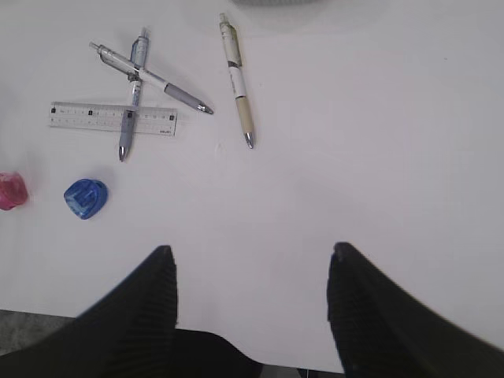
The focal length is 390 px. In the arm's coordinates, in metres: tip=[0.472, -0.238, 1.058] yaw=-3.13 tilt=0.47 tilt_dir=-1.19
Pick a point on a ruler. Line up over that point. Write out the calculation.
Ruler: at (113, 118)
Spot straight below the gripper: (294, 199)
Gap right in the picture ~ -0.199 m
Gap up in the picture ~ 0.089 m
Picture right, in the arm's axes = (cos(yaw), sin(yaw)) = (cos(-3.13), sin(-3.13)) = (-1.000, -0.012)
Picture up, in the arm's axes = (-sin(yaw), cos(yaw)) = (0.012, -1.000)
Move = gap right * picture right + gap up * picture up = -0.199 * (-1.000, -0.012) + 0.089 * (0.012, -1.000) = (0.200, -0.087) m
New position = tip + move = (0.472, -0.238) + (0.200, -0.087) = (0.672, -0.325) m
Distance to move = sqrt(0.200**2 + (-0.087)**2) = 0.218 m
Lined up before the move (within 0.02 m)? 0.218 >= 0.02, so no
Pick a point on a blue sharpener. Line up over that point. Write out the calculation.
Blue sharpener: at (85, 198)
Spot straight below the gripper: (294, 199)
Gap right in the picture ~ -0.221 m
Gap up in the picture ~ 0.003 m
Picture right, in the arm's axes = (cos(yaw), sin(yaw)) = (cos(-3.13), sin(-3.13)) = (-1.000, -0.012)
Picture up, in the arm's axes = (-sin(yaw), cos(yaw)) = (0.012, -1.000)
Move = gap right * picture right + gap up * picture up = -0.221 * (-1.000, -0.012) + 0.003 * (0.012, -1.000) = (0.221, 0.000) m
New position = tip + move = (0.472, -0.238) + (0.221, 0.000) = (0.693, -0.238) m
Distance to move = sqrt(0.221**2 + 0.000**2) = 0.221 m
Lined up before the move (within 0.02 m)? 0.221 >= 0.02, so no
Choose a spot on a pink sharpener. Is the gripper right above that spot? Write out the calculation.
Pink sharpener: at (12, 191)
Spot straight below the gripper: (294, 199)
Gap right in the picture ~ -0.305 m
Gap up in the picture ~ 0.010 m
Picture right, in the arm's axes = (cos(yaw), sin(yaw)) = (cos(-3.13), sin(-3.13)) = (-1.000, -0.012)
Picture up, in the arm's axes = (-sin(yaw), cos(yaw)) = (0.012, -1.000)
Move = gap right * picture right + gap up * picture up = -0.305 * (-1.000, -0.012) + 0.010 * (0.012, -1.000) = (0.305, -0.006) m
New position = tip + move = (0.472, -0.238) + (0.305, -0.006) = (0.777, -0.244) m
Distance to move = sqrt(0.305**2 + (-0.006)**2) = 0.305 m
Lined up (within 0.02 m)? 0.305 >= 0.02, so no
